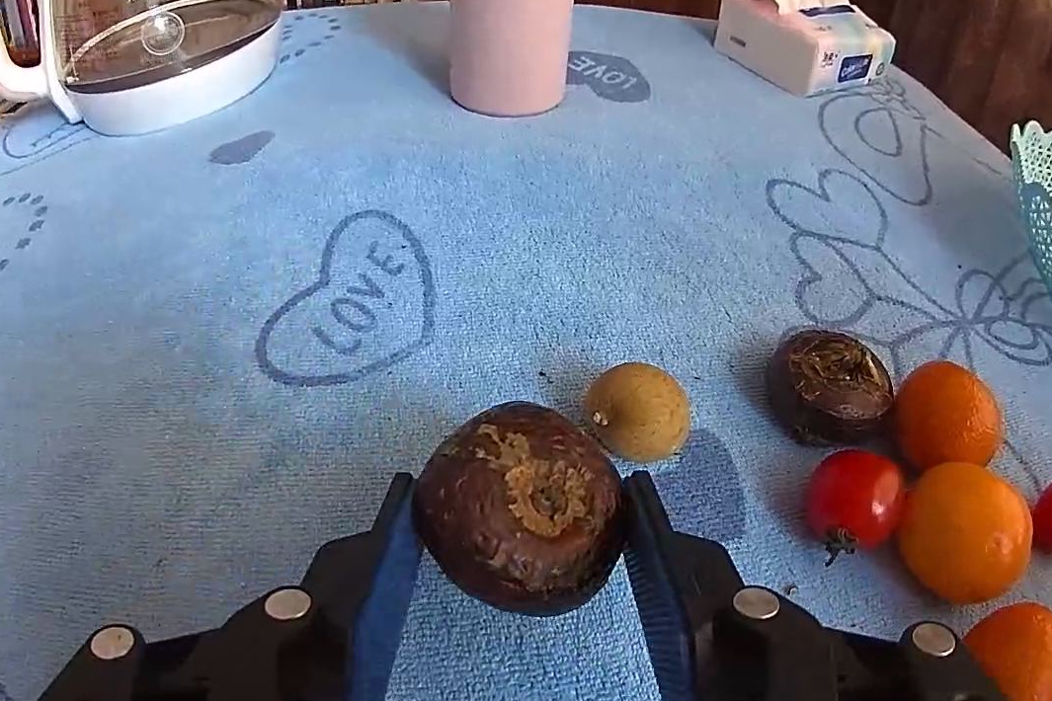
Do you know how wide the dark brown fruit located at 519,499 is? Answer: 0.040 m
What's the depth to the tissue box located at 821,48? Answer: 0.341 m
